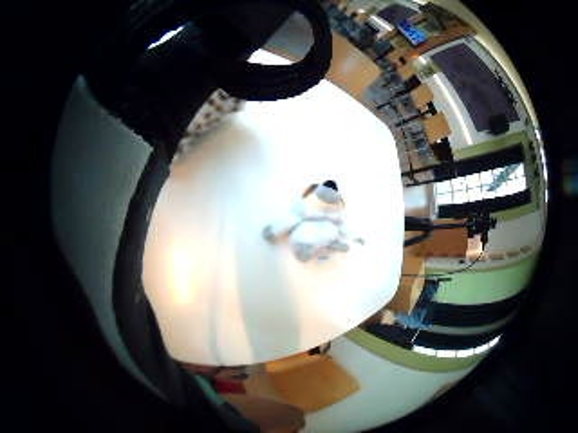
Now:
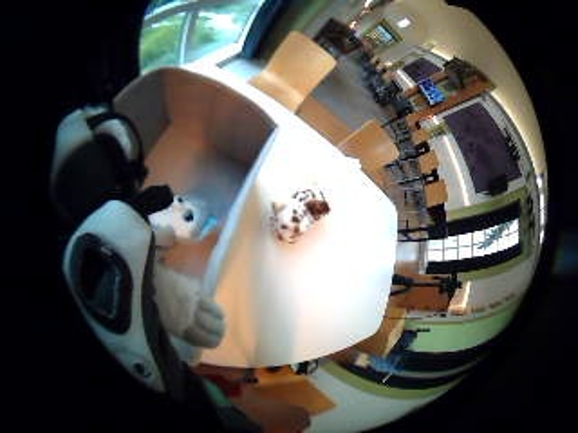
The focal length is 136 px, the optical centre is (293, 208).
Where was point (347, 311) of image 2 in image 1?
[335, 276]
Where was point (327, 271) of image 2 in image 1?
[268, 206]
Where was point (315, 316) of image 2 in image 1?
[263, 292]
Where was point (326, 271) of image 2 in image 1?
[264, 207]
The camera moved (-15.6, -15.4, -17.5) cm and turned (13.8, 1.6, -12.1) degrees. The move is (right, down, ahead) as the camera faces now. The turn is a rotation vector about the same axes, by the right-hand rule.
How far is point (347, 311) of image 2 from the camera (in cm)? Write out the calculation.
In image 1: (335, 276)
Lens distortion: too large to triangulate
Depth ≈ 40.5 cm
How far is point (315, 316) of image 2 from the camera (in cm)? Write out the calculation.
In image 1: (263, 292)
Lens distortion: too large to triangulate
Depth ≈ 34.0 cm
